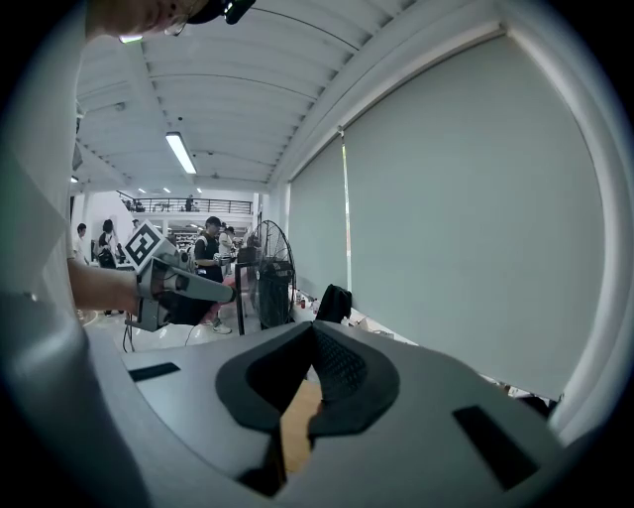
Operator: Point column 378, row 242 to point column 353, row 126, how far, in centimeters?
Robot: roughly 124.8 cm
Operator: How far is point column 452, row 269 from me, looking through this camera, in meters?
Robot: Looks like 0.662 m.
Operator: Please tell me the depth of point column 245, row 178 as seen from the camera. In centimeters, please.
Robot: 334.3 cm, roughly.
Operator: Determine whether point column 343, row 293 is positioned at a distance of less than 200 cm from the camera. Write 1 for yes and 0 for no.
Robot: 1
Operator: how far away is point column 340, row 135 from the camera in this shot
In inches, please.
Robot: The camera is 58.4 in from point column 340, row 135.
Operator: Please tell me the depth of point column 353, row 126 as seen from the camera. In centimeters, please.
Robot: Close to 128.0 cm.
